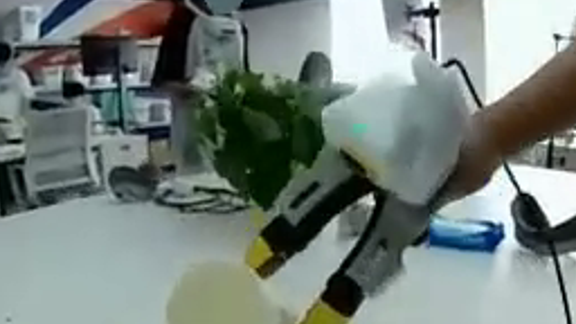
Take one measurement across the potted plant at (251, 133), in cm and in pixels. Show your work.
Physical span ≈ 23.2 cm
Edge pixels: (216, 171), (298, 85)
Span in pixels = √((298 - 216)² + (171 - 85)²) = 119 px
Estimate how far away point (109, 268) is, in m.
0.755
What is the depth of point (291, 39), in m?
6.266
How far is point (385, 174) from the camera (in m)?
0.247
